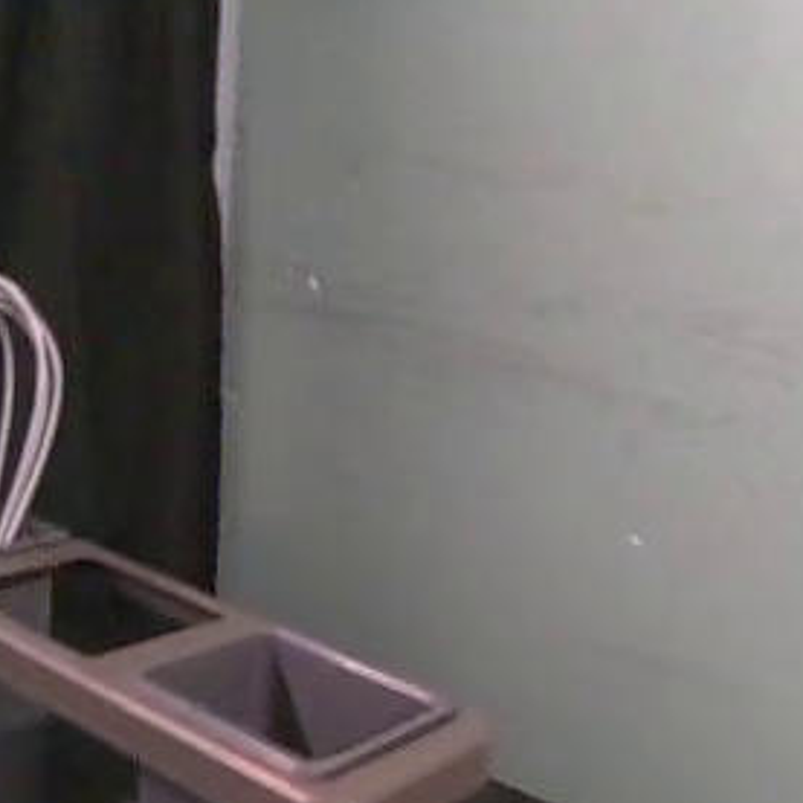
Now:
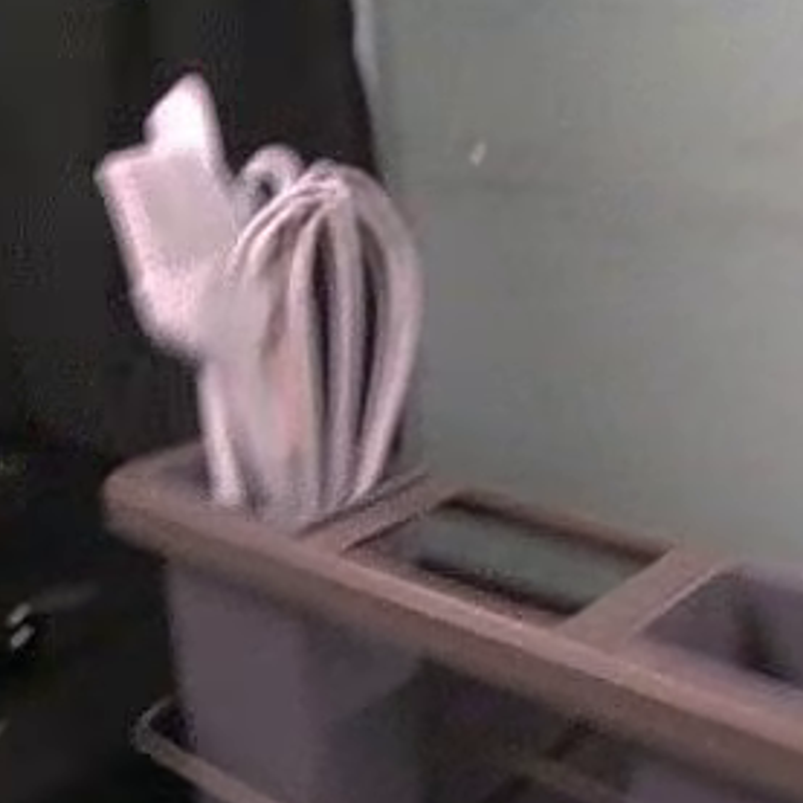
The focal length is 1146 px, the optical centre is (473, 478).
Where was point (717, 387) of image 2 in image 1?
[503, 520]
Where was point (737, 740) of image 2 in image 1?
[184, 757]
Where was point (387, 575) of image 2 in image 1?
out of view
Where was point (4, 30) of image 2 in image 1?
out of view
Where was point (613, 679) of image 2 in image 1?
[109, 704]
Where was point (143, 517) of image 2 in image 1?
out of view
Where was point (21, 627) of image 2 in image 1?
out of view
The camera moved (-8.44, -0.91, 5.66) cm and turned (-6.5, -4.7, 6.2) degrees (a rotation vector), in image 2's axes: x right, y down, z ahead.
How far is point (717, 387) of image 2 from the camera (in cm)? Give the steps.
Match in image 1: (503, 520)
Lens distortion: small
Corrected for the turn = (503, 520) rotated by (6.5, 4.7, -6.2) degrees = (595, 381)
Parallax in x = 595 - 717 = -122 px
Pixels from centre = 595 - 473 = 122 px
Depth = (focal length × move right - pixels from centre × move ahead) / parallax = (1146 × (-8.44) - 122 × 5.66) / (-122) = (-9672.24 - 690.52) / (-122) = -10362.76 / (-122) = 84.9 cm
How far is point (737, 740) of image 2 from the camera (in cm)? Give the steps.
Match in image 1: (184, 757)
Lens distortion: small
Corrected for the turn = (184, 757) rotated by (6.5, 4.7, -6.2) degrees = (311, 643)
Parallax in x = 311 - 737 = -426 px
Pixels from centre = 311 - 473 = -162 px
Depth = (focal length × move right - pixels from centre × move ahead) / parallax = (1146 × (-8.44) - (-162) × 5.66) / (-426) = (-9672.24 - (-916.92)) / (-426) = -8755.32 / (-426) = 20.6 cm
